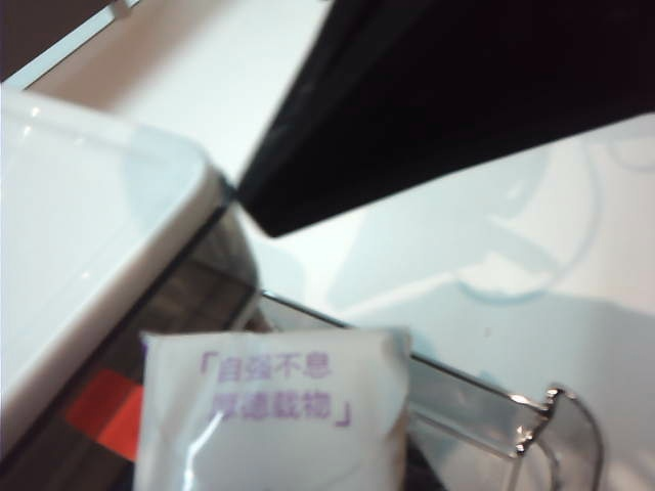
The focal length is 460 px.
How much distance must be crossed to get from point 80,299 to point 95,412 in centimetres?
3.2

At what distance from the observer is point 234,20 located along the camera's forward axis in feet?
1.68

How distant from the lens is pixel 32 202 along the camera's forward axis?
126 mm

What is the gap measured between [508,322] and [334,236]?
12.0cm

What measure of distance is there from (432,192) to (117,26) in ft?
1.43

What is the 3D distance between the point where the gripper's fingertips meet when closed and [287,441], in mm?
16

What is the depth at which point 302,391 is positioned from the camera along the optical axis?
8.4 centimetres

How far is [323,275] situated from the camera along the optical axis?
0.29m

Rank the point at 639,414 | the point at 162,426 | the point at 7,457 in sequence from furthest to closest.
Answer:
the point at 639,414, the point at 7,457, the point at 162,426

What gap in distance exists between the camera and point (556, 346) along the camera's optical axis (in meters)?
0.25

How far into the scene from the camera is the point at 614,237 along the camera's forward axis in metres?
0.29

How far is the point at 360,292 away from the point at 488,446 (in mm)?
107

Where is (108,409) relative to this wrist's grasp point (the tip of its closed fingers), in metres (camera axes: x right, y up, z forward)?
(-0.048, -0.003, 0.023)

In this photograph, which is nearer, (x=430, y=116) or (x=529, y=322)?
(x=430, y=116)

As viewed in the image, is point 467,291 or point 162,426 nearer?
point 162,426

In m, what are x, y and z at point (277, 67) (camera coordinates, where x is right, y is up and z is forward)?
(-0.056, 0.172, 0.445)

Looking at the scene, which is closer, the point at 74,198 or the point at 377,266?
the point at 74,198

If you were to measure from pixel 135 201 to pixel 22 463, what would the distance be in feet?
0.22

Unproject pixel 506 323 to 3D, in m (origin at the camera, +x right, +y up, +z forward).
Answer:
(0.094, -0.043, 0.258)

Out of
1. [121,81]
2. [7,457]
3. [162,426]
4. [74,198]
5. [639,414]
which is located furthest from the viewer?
[121,81]

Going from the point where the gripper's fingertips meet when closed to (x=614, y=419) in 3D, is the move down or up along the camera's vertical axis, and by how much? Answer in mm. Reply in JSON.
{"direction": "down", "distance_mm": 44}

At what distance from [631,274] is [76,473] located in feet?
0.93

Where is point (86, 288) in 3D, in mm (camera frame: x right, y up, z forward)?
(-57, -10, 107)

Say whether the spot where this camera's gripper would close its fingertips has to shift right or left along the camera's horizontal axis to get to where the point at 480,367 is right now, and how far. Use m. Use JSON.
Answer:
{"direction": "right", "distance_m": 0.085}

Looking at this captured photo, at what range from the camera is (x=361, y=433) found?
0.264ft

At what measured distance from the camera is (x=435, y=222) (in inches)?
12.12

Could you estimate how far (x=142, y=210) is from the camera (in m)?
0.12
